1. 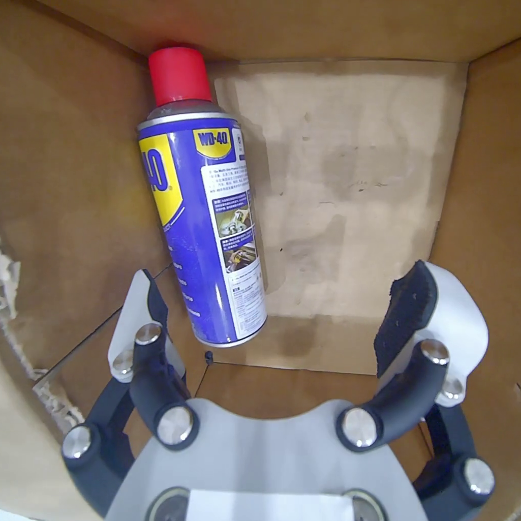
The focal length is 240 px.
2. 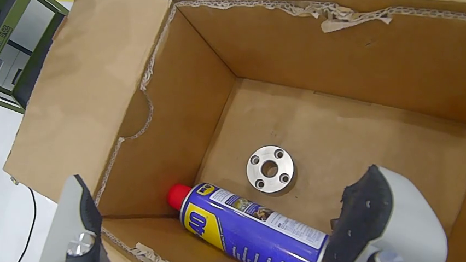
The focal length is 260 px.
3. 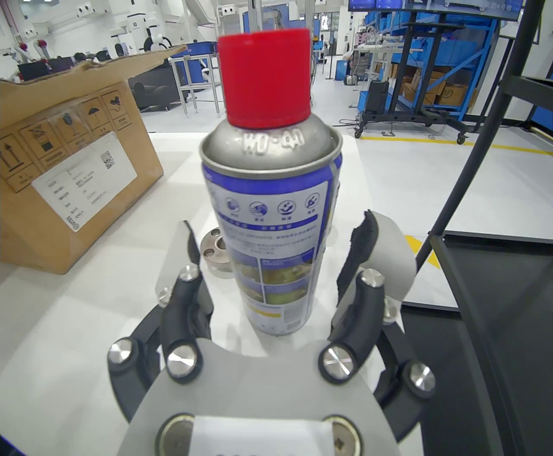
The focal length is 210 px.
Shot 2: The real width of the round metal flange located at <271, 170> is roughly 6cm.
